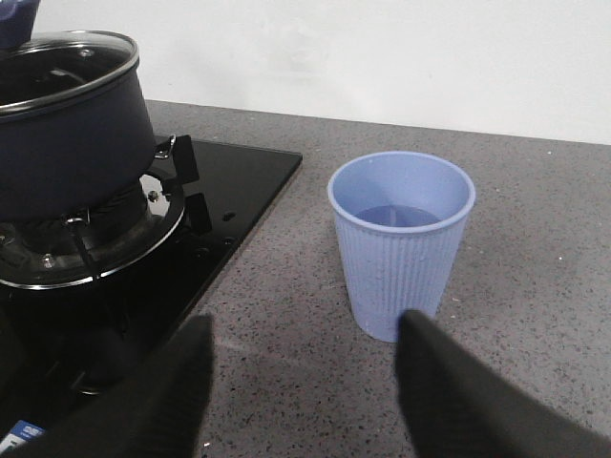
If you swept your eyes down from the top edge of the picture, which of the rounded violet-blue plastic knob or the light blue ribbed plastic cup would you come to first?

the rounded violet-blue plastic knob

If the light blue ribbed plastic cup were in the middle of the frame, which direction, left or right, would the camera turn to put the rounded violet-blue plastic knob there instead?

left

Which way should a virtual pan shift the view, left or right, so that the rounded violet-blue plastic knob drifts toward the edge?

right

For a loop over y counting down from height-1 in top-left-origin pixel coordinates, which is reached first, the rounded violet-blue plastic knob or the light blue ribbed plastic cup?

the light blue ribbed plastic cup

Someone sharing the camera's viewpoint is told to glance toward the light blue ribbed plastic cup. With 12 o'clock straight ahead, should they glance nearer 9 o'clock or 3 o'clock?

3 o'clock

